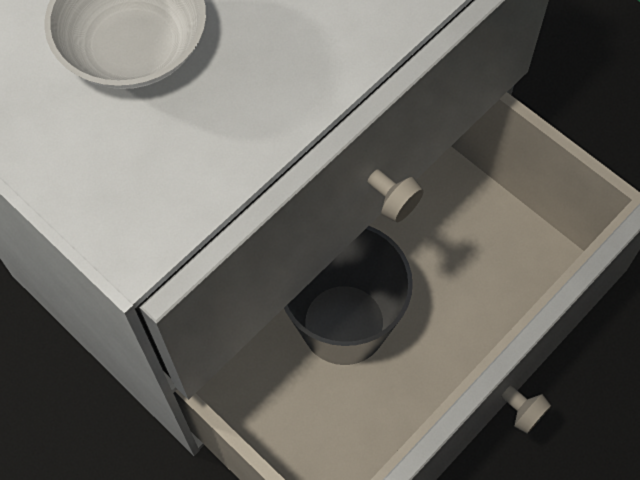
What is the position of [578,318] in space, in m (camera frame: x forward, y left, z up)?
(0.776, -0.184, -0.056)

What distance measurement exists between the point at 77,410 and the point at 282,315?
16.4 centimetres

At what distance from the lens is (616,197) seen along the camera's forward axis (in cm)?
74.1

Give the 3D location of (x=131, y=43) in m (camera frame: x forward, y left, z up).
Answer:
(0.575, 0.100, 0.104)

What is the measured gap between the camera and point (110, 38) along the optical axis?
576 millimetres

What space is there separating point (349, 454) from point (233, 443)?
5.04 inches

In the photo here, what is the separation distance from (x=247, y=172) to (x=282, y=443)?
0.933 ft

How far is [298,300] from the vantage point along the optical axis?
779mm

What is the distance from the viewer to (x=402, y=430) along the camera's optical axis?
2.530 ft

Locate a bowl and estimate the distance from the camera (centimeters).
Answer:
(123,38), 57.6 centimeters

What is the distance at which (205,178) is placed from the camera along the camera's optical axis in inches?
21.46

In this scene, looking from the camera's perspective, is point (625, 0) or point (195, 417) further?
point (625, 0)

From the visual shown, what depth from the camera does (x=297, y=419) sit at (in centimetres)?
77.5

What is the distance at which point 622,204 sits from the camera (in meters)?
0.742

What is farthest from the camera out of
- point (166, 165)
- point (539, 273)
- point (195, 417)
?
point (539, 273)

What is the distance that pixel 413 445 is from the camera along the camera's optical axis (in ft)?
2.169

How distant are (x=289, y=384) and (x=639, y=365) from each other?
257 mm

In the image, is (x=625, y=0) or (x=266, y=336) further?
(x=625, y=0)
